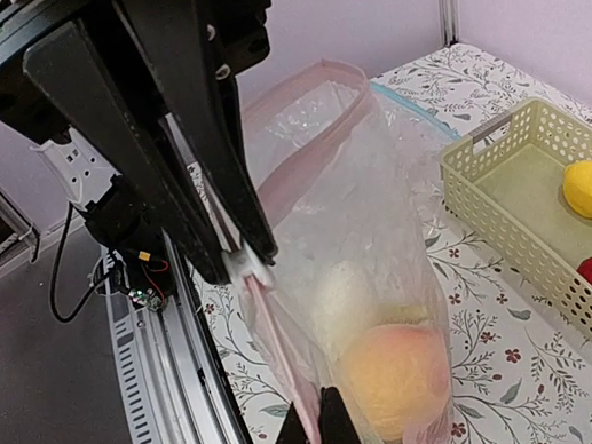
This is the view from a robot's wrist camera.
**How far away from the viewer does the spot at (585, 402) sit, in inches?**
Seen from the camera, the spot at (585, 402) lies at a depth of 11.2 inches.

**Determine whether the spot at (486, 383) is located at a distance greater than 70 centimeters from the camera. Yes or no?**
No.

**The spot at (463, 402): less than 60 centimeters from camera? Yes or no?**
Yes.

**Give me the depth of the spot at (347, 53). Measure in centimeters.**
In this image, the depth of the spot at (347, 53) is roughly 74.2 centimeters.

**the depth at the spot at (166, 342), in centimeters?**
In camera coordinates, the spot at (166, 342) has a depth of 46.7 centimeters.

